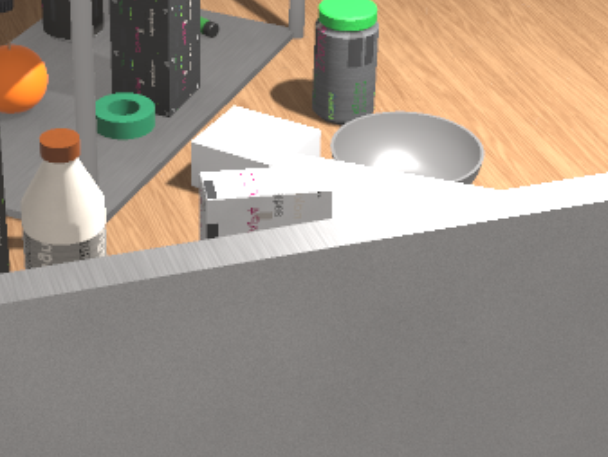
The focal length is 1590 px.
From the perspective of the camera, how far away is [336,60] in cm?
153.4

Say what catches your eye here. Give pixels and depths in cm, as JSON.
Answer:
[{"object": "jar", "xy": [345, 58], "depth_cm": 153.1}]

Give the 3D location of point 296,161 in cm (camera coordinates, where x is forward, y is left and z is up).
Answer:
(137.9, 0.6, 5.8)

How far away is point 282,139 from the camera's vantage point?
1.45 meters

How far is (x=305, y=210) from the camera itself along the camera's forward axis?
1160 millimetres

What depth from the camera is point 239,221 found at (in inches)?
45.41

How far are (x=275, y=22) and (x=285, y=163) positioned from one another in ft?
1.41

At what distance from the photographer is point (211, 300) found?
2.067ft

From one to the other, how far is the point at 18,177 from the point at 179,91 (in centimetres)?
20.0

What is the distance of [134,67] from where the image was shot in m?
1.55

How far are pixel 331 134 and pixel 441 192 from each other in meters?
0.24

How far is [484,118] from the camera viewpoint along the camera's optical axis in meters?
1.60

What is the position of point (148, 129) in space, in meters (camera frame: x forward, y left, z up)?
(1.532, 0.150, 0.096)

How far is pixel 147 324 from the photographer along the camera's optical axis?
62.5 cm
